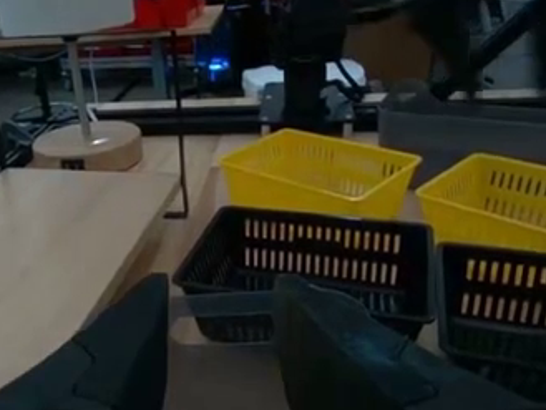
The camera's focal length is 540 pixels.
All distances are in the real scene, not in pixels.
The direct distance between point (286,321) and point (525,243) works out to 36.2 cm.
Measured in 3D, the distance from point (490,190) to point (374,65) is 187.6 cm.
The distance between the lens and point (394,193) is 48.4 cm.
Of point (526,214) and point (374,65), the more remote from the camera is point (374,65).
Along the depth axis, point (490,190) lies beyond point (525,243) by 11.1 cm.
From where the picture was taken, point (482,341) is about 36.5 cm away.
Relative to the camera, point (286,321) sits at a depth of 10.0 cm.
